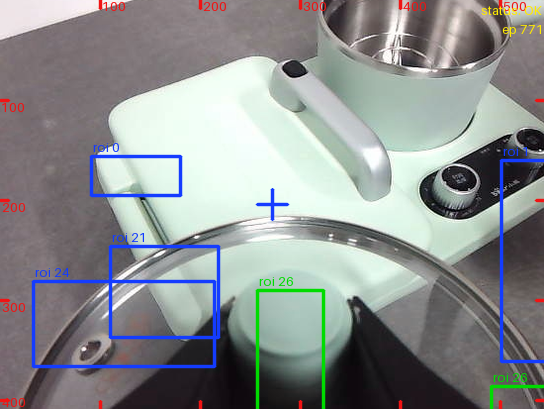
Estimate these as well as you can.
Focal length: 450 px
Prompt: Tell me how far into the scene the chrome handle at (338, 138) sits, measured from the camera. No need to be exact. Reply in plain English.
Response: 321 mm, roughly.

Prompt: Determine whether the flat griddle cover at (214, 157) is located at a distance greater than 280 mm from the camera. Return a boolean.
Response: True

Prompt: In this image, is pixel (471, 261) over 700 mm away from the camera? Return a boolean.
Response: False

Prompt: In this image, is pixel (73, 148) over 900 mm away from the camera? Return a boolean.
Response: False

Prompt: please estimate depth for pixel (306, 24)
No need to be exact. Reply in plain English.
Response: Its depth is about 613 mm.

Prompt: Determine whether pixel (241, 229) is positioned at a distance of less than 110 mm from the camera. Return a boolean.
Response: False

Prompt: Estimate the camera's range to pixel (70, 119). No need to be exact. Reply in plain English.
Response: Around 516 mm.

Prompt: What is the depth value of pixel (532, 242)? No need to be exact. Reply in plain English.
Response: The camera is 397 mm from pixel (532, 242).

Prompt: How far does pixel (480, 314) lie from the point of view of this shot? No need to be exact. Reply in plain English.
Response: I'd estimate 157 mm.

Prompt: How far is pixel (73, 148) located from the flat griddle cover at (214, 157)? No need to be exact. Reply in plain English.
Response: Somewhere around 212 mm.

